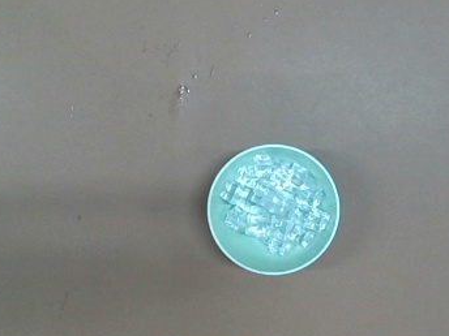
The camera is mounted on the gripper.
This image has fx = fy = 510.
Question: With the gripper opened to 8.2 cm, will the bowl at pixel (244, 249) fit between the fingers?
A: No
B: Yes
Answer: A

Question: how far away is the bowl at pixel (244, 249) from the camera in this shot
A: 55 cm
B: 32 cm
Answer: A

